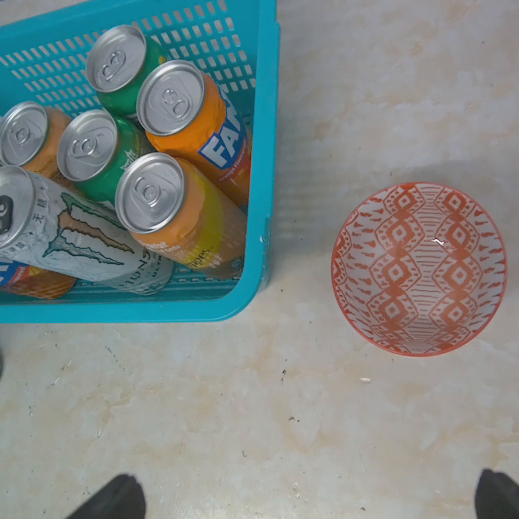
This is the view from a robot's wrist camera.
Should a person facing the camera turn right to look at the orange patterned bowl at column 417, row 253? no
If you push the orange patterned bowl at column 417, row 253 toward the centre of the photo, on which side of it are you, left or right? right
